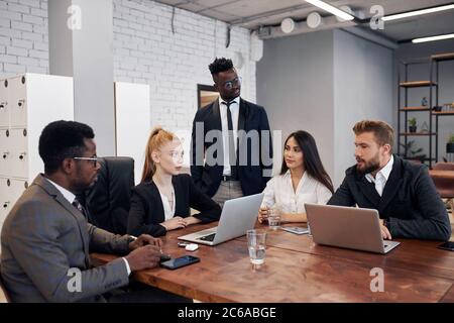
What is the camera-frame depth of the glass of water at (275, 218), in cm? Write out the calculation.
Edge pixels: (274, 205), (274, 229)
Physical span parallel to the image plane ≈ 13.4 cm
Apparent span = 229 - 205 = 24 px
Focal length ≈ 410 px
Distance = focal length × physical span / apparent span = 410 × 13.4 / 24 = 228.9 cm
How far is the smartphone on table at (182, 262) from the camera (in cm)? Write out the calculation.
Edge pixels: (160, 266), (199, 258)
Physical span parallel to the image plane ≈ 15.3 cm
Apparent span = √((199 - 160)² + (266 - 258)²) = 40 px
Distance = focal length × physical span / apparent span = 410 × 15.3 / 40 = 156.8 cm
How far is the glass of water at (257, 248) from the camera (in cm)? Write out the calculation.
Edge pixels: (256, 229), (257, 266)
Physical span parallel to the image plane ≈ 14.5 cm
Apparent span = √((257 - 256)² + (266 - 229)²) = 37 px
Distance = focal length × physical span / apparent span = 410 × 14.5 / 37 = 160.7 cm
